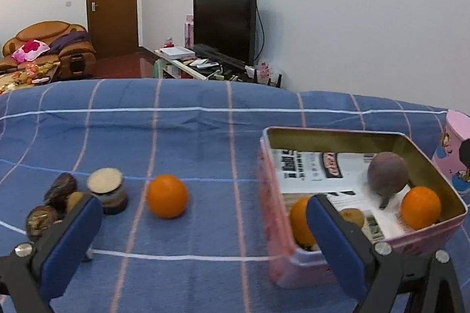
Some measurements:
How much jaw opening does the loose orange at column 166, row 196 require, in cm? 3.6
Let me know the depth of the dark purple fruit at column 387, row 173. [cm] 19.3
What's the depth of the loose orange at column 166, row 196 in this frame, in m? 0.195
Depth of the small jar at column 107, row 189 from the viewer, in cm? 19.3
